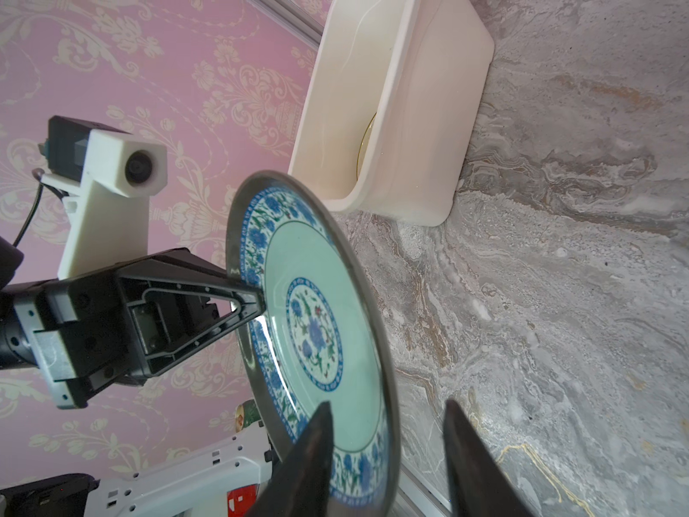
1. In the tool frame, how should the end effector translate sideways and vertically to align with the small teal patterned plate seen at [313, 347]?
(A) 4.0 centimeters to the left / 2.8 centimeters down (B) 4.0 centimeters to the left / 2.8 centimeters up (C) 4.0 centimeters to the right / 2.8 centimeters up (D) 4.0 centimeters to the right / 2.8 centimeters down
A
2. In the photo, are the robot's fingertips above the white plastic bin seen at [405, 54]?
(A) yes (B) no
B
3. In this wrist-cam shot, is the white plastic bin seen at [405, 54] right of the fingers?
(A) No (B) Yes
B
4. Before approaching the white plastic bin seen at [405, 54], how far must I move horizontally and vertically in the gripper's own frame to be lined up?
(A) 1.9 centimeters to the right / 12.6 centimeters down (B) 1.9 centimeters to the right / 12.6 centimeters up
B
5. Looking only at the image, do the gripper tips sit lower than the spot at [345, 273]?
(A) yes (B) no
A
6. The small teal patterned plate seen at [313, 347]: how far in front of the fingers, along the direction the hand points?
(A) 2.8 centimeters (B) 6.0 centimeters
B
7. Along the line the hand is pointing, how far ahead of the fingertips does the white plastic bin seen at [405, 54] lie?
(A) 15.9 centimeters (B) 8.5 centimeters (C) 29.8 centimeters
C
